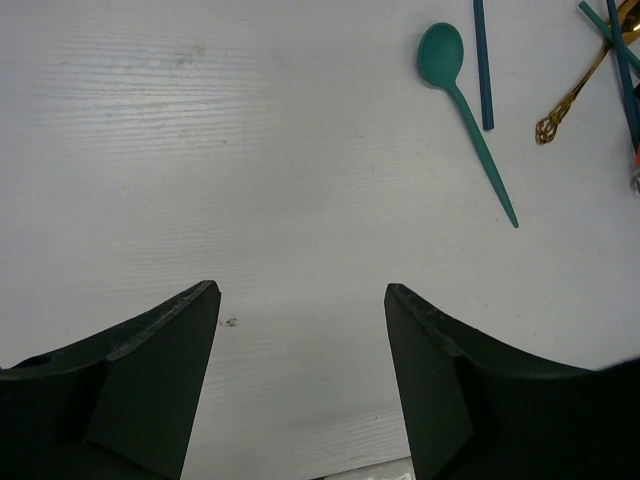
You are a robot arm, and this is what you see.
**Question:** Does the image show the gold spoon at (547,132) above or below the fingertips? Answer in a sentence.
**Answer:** In the image, the gold spoon at (547,132) is above the fingertips.

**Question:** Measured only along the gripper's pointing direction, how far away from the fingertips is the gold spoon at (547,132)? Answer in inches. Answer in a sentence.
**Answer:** Measured along the approach axis, the fingertips are short of the gold spoon at (547,132) by 8.0 inches.

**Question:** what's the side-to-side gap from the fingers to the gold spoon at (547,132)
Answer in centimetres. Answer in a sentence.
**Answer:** Relative to the jaws, the side-to-side position of the gold spoon at (547,132) is 20.1 centimetres to the right.

